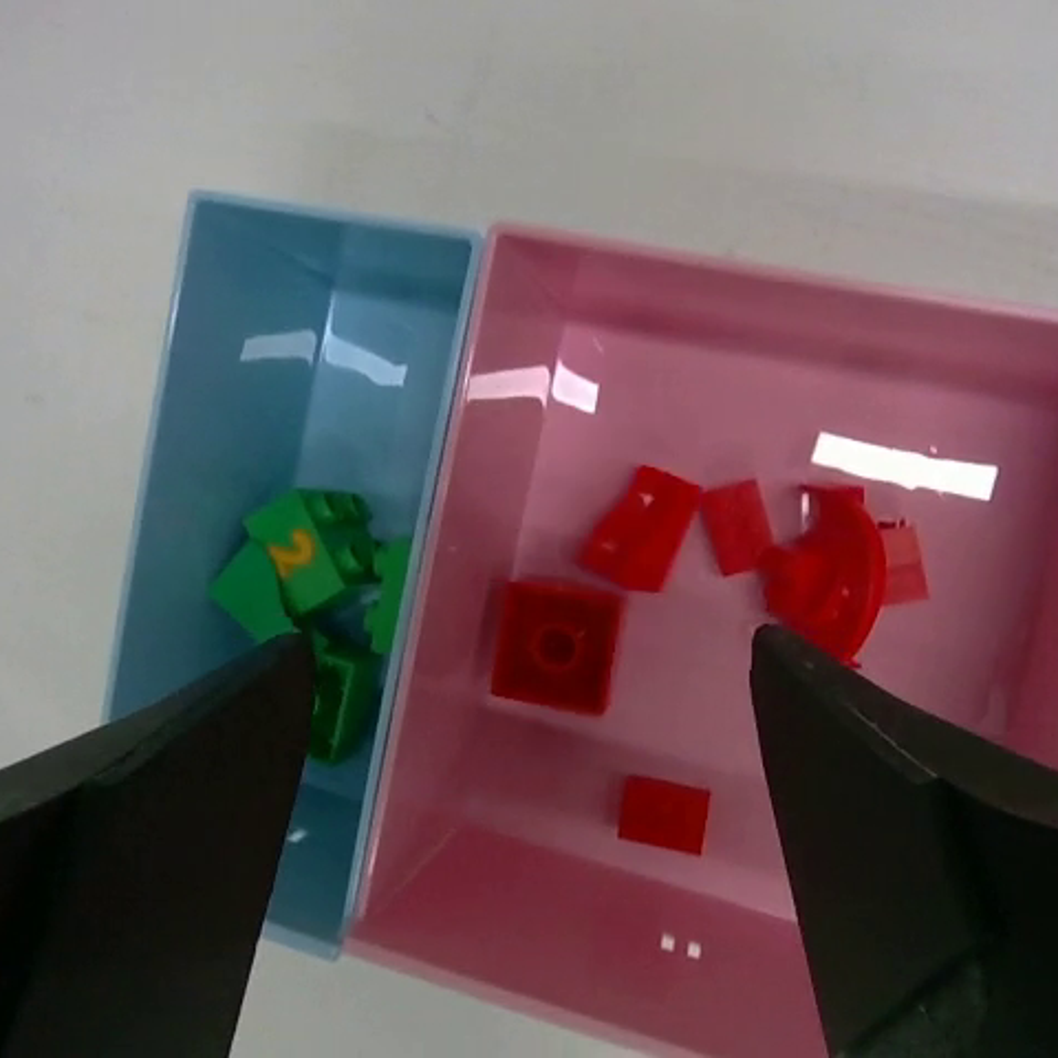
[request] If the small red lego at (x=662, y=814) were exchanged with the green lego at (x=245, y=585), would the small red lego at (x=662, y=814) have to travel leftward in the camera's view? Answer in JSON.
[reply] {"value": "yes"}
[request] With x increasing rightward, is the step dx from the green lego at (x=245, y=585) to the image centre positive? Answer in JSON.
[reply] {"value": "yes"}
